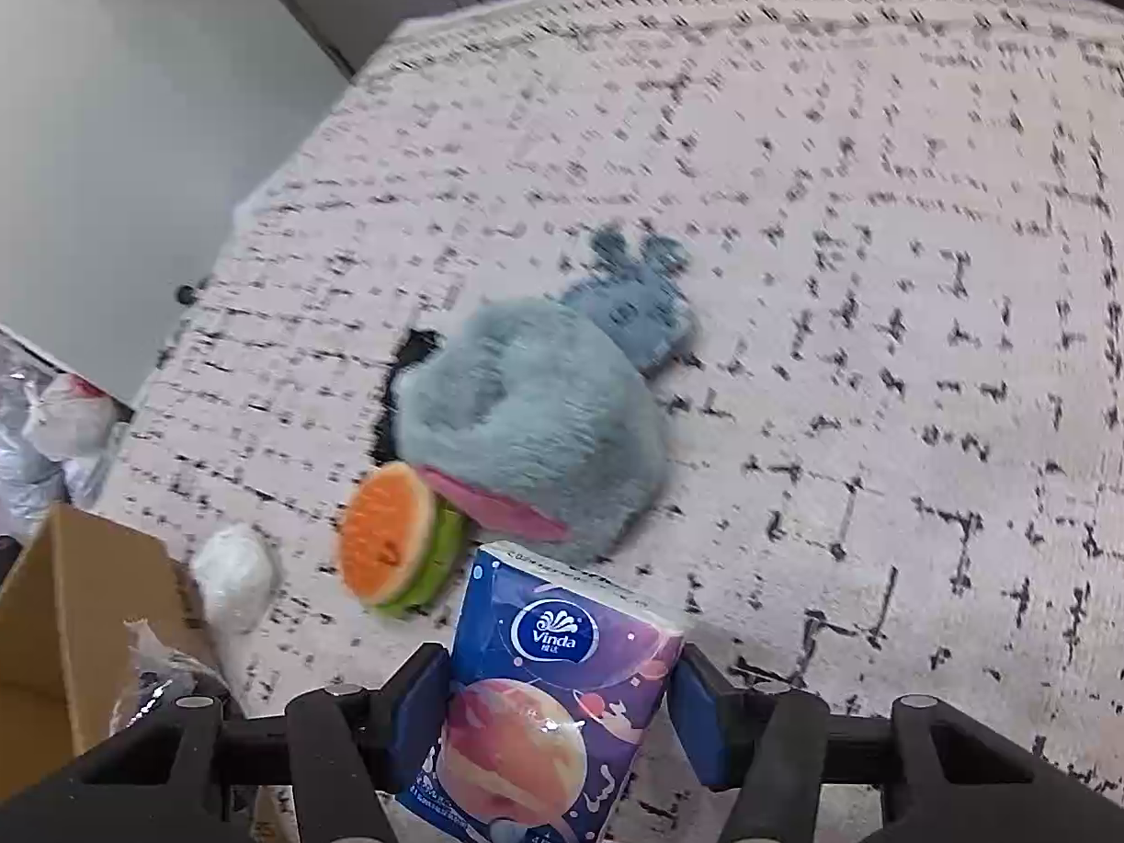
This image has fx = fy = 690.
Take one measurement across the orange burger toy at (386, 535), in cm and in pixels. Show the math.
True size ≈ 5.1 cm
Edges: (349, 502), (445, 587)
Apparent size = √((445 − 349)² + (587 − 502)²) = 128 px
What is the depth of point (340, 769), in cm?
7.3
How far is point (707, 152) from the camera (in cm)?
28.9
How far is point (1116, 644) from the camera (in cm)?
14.3
